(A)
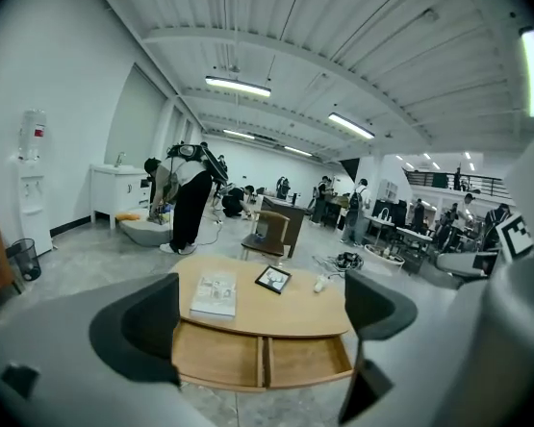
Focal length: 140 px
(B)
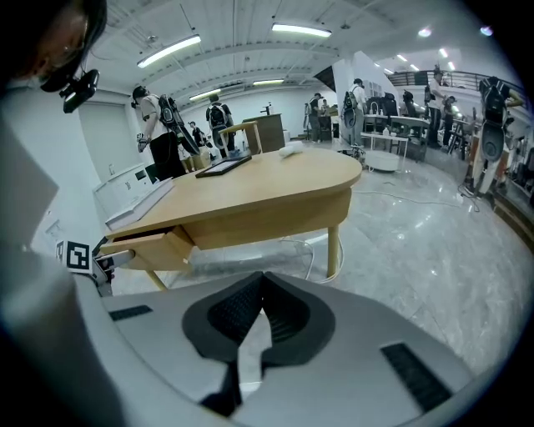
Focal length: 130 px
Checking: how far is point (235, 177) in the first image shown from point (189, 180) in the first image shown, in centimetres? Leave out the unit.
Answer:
328
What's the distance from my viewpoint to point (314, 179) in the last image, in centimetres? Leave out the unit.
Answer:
23
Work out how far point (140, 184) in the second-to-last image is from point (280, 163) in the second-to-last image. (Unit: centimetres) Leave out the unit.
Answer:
387
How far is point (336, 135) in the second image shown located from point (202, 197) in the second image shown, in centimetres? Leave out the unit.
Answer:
405
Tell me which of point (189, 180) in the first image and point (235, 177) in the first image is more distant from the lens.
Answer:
point (235, 177) in the first image
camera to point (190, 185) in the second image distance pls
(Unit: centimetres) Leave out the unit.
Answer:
40
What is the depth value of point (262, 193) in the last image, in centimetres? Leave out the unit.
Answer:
22
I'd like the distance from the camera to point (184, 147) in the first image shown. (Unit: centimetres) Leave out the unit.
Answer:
124
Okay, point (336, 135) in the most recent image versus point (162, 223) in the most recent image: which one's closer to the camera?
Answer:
point (162, 223) in the most recent image
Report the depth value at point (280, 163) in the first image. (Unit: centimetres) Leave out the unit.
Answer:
459
